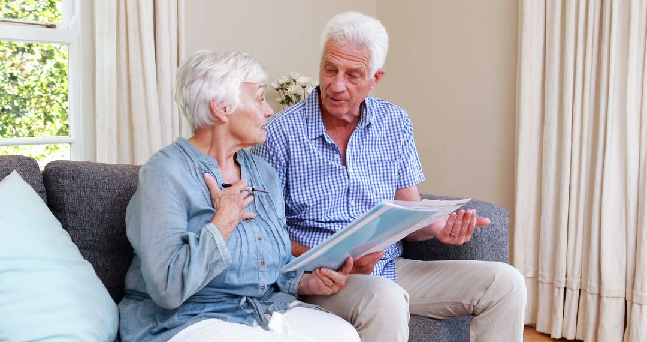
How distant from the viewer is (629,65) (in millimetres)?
2609

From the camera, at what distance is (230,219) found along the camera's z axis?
147 cm

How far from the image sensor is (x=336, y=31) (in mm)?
2004

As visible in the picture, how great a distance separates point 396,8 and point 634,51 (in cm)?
148

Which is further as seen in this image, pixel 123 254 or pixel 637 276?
pixel 637 276

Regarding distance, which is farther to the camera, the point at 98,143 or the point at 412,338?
the point at 98,143

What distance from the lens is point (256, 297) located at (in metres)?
1.56

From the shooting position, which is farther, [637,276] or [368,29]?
[637,276]

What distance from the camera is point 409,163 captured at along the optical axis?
212cm

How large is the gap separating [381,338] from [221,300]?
0.43m

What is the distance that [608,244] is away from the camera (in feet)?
8.89

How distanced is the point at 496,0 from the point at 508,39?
22cm

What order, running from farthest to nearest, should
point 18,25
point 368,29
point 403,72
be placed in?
1. point 403,72
2. point 18,25
3. point 368,29

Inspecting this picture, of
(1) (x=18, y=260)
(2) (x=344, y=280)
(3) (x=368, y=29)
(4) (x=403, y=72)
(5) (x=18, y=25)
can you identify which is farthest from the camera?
(4) (x=403, y=72)

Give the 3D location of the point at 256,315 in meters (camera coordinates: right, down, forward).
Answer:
(-0.16, 0.35, 1.49)

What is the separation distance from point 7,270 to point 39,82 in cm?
154

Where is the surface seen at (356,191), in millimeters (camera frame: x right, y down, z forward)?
(107, 66, 1973)

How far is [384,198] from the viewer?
2.03m

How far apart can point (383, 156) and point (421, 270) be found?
0.39 meters

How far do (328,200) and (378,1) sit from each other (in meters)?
2.24

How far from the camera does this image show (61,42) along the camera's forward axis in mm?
2617

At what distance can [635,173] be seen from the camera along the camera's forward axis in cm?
265

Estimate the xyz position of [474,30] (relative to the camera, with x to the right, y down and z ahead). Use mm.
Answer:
(803, -745, 3277)
